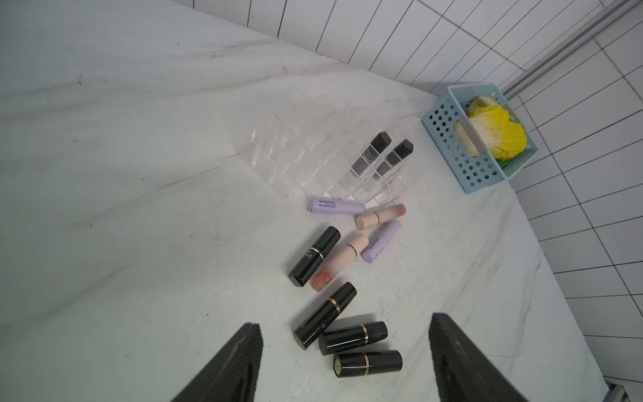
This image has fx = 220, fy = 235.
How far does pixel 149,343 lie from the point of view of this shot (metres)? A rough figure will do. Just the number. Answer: 0.18
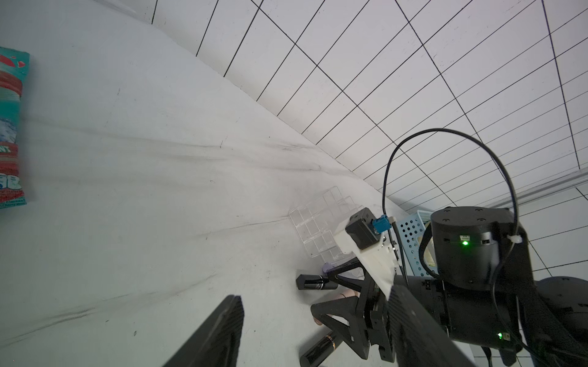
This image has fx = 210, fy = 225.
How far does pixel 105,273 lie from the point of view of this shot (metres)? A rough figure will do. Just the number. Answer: 0.18
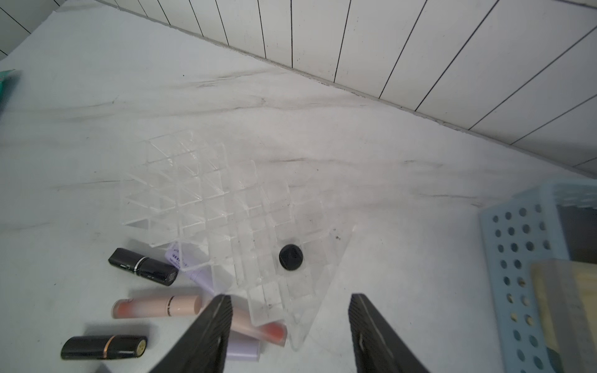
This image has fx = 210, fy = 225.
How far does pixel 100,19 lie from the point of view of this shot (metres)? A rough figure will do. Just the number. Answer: 0.40
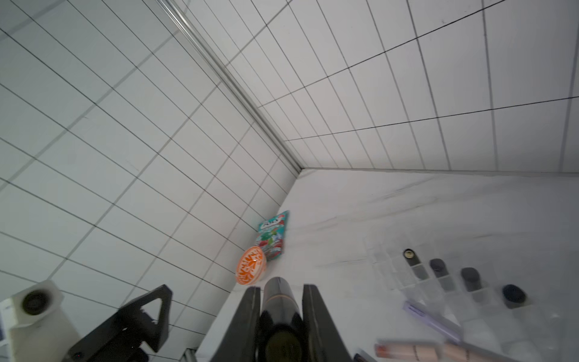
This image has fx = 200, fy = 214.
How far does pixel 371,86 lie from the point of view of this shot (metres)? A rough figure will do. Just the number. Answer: 0.45
